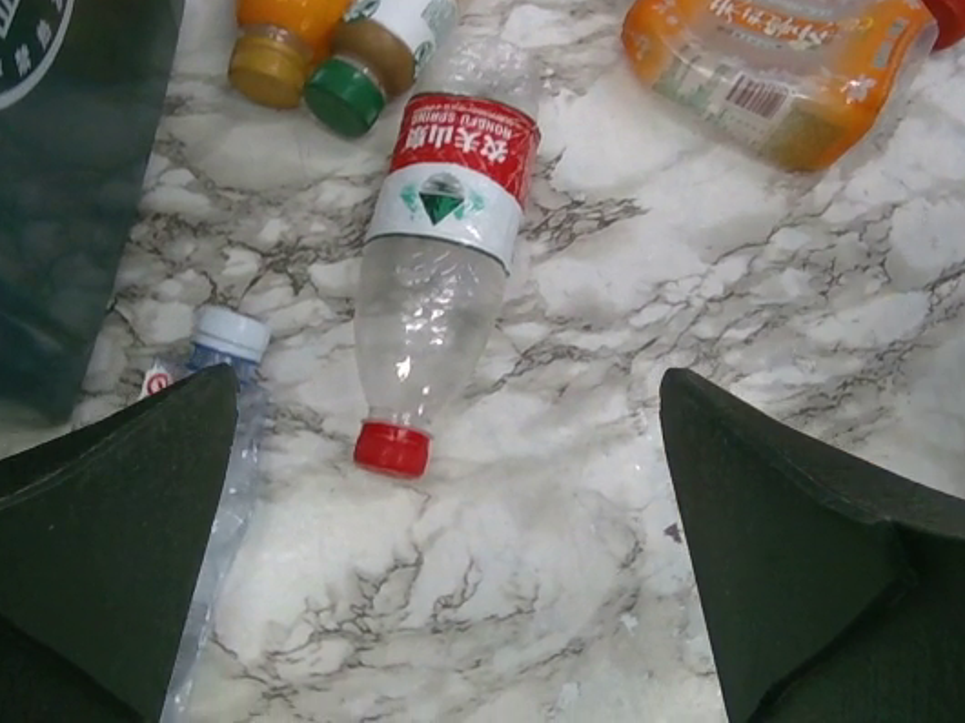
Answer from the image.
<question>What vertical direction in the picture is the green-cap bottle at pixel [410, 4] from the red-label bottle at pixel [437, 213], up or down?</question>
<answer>up</answer>
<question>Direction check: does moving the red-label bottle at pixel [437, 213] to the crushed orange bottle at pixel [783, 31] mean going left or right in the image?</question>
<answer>right</answer>
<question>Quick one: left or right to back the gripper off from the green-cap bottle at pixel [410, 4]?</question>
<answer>right</answer>
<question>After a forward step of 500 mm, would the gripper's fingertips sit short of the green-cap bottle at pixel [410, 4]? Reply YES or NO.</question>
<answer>NO.</answer>
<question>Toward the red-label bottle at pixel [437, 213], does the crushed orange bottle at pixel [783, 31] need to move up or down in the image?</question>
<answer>down</answer>
